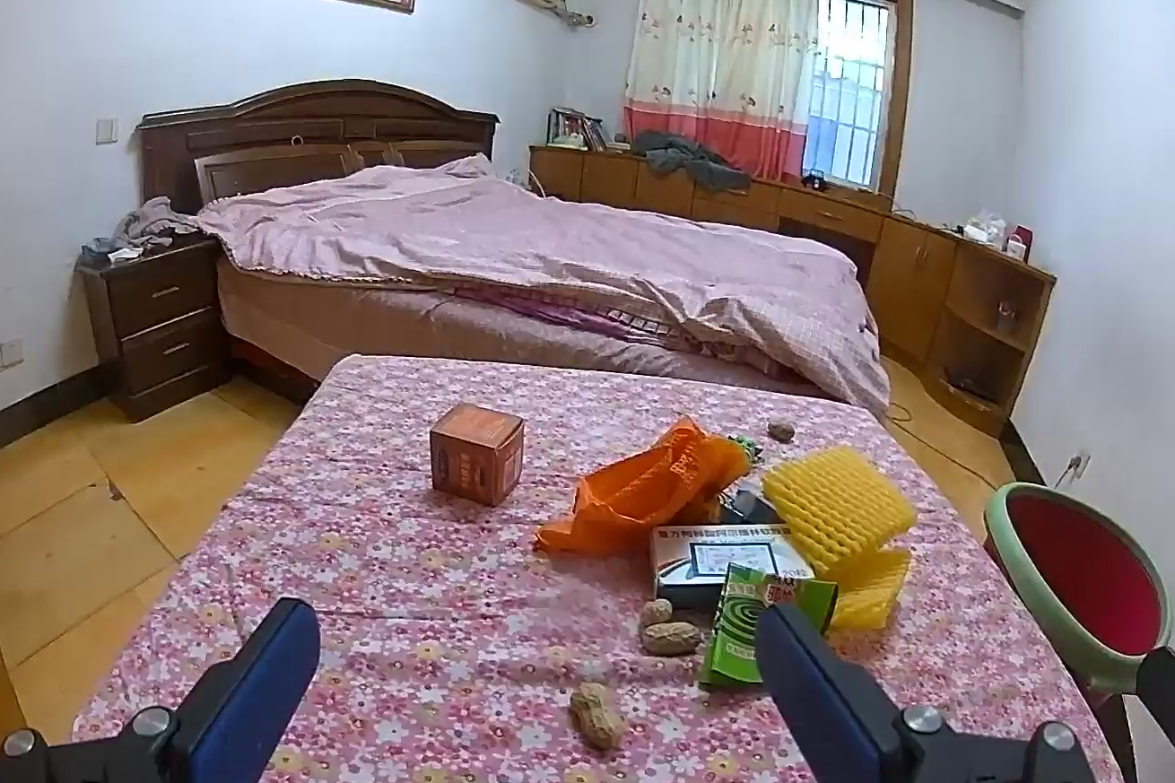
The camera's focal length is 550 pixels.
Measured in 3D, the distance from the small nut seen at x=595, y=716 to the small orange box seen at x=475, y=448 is 175 mm.
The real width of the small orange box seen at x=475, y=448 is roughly 59 mm.
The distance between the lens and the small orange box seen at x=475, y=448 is 330 mm.
